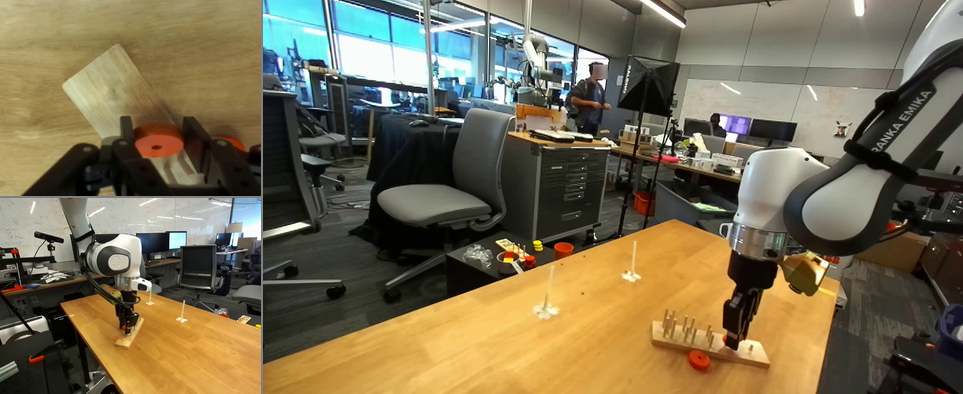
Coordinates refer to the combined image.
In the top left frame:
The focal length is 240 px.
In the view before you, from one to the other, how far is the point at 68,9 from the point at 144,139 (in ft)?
0.357

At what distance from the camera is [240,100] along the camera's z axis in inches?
8.26

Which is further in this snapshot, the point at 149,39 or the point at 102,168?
the point at 149,39

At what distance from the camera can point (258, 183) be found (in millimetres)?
92

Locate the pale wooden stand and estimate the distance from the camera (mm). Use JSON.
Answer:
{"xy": [99, 83], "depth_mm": 180}

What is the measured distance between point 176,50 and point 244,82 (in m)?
0.064

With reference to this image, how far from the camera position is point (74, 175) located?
3.81 inches

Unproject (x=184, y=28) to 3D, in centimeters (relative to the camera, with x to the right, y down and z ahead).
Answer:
(4.1, -5.3, 19.0)

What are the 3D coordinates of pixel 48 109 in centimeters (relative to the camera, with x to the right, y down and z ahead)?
(-6.7, 1.0, 19.0)

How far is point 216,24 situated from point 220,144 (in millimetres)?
106

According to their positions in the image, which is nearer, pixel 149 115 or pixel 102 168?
pixel 102 168

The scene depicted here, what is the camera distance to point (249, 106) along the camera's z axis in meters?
0.212

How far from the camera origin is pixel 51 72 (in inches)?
7.23

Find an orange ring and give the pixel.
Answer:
(145, 146)

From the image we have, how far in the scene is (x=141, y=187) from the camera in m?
0.086

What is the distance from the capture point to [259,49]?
202 millimetres

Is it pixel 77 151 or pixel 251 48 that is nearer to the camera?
pixel 77 151

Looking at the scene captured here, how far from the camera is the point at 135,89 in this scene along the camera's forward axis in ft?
0.610

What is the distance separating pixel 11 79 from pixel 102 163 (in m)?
0.112
